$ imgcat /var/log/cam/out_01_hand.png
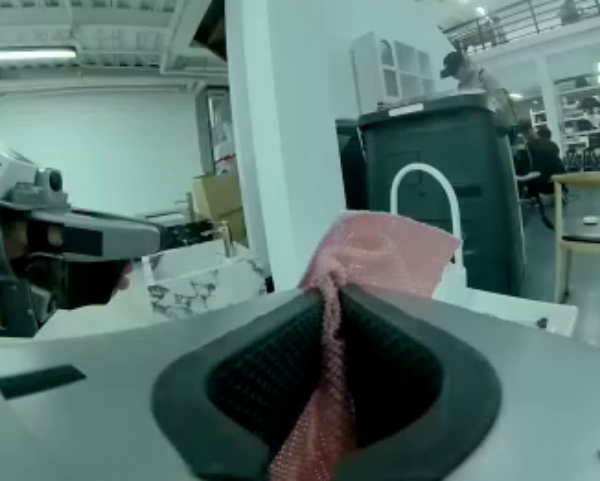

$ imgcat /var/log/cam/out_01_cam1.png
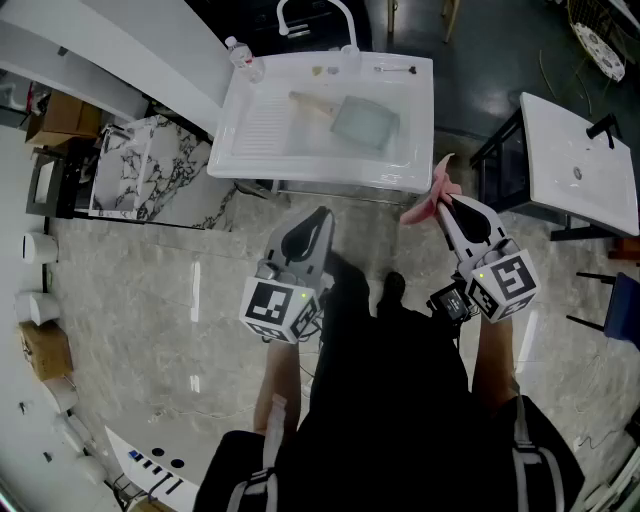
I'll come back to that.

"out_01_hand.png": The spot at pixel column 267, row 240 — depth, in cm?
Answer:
Maybe 113 cm.
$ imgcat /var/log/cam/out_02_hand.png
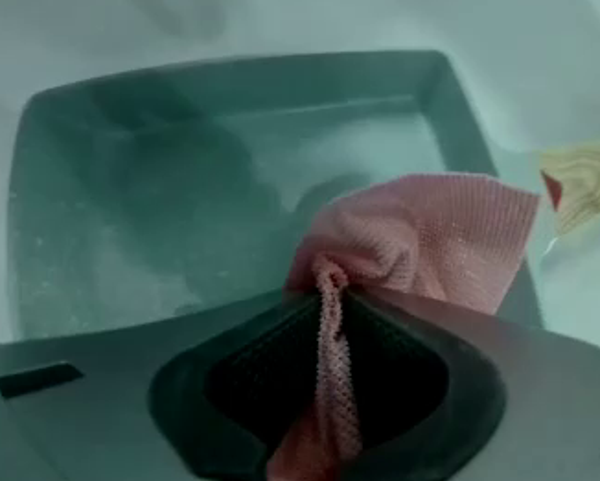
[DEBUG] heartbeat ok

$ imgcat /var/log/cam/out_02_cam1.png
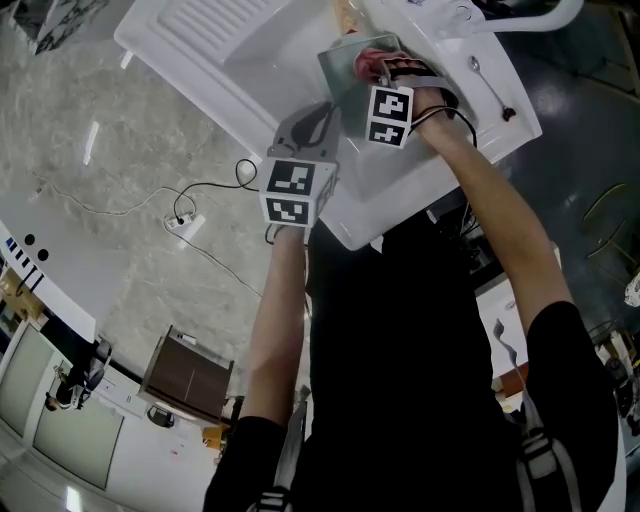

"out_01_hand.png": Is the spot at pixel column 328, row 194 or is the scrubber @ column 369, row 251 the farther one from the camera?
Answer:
The spot at pixel column 328, row 194 is deeper.
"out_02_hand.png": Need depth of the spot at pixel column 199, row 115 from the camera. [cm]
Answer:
Estimated at 13 cm.
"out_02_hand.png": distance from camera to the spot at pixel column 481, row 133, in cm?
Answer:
It's 10 cm away.
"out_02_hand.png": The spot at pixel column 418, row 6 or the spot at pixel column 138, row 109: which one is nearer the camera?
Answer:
the spot at pixel column 138, row 109
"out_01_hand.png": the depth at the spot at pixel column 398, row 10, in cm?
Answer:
It's roughly 235 cm from the lens.
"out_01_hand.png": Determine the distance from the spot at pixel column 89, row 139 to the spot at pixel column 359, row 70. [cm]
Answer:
My estimate is 368 cm.
